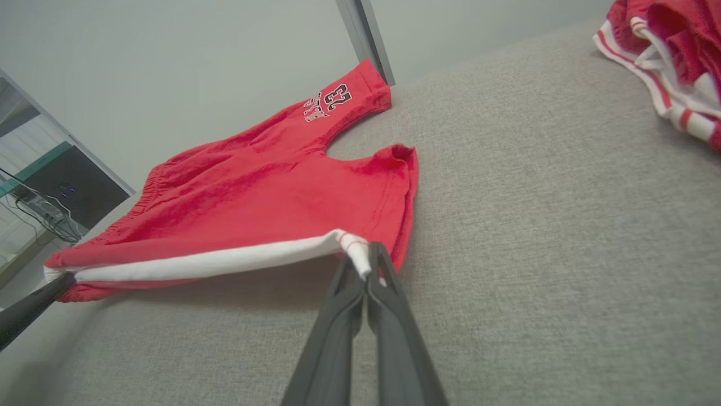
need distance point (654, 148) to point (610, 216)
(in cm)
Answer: Around 5.3cm.
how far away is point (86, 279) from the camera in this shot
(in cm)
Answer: Around 21.4cm.
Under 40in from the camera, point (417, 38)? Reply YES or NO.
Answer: YES.
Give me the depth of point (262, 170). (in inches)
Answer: Around 10.3in.
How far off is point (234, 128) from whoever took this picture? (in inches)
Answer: Around 32.5in.
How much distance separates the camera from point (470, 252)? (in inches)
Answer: Around 5.4in.
